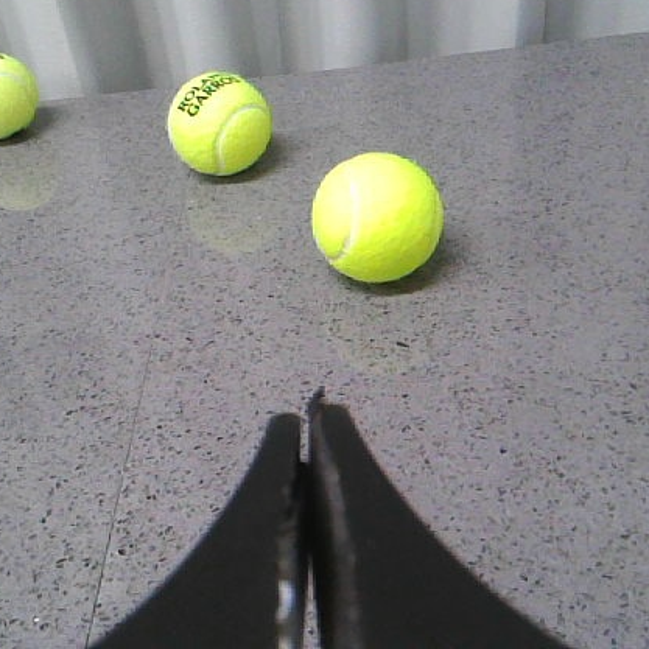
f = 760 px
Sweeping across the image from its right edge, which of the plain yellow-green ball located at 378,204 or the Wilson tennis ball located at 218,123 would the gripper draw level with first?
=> the plain yellow-green ball
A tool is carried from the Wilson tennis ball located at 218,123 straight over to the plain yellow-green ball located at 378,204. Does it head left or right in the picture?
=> right
